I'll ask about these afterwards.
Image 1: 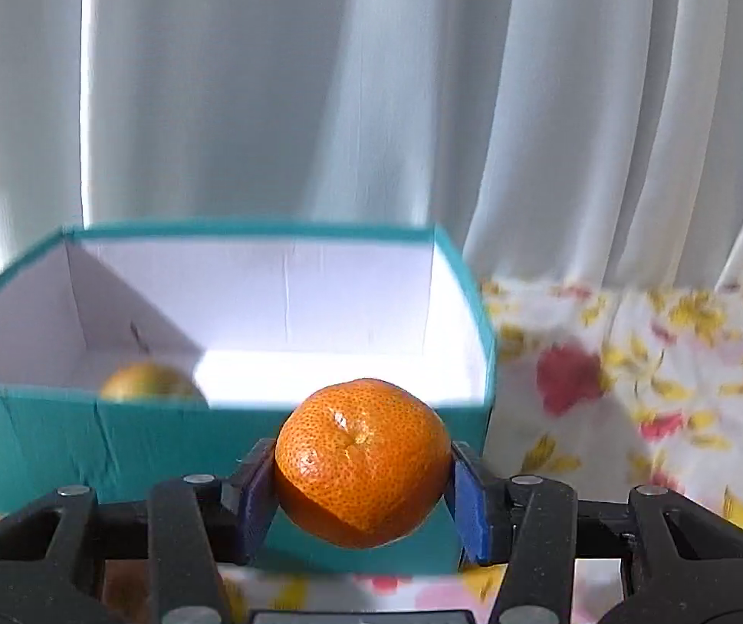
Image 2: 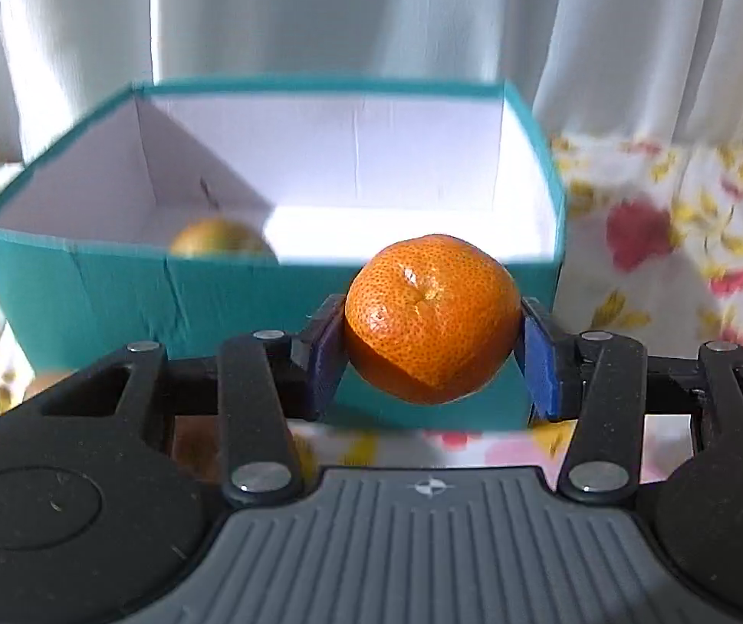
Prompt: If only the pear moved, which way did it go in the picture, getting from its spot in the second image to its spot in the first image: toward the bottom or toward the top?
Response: toward the bottom

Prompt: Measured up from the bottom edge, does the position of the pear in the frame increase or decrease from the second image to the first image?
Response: decrease

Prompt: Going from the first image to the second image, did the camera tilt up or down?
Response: down

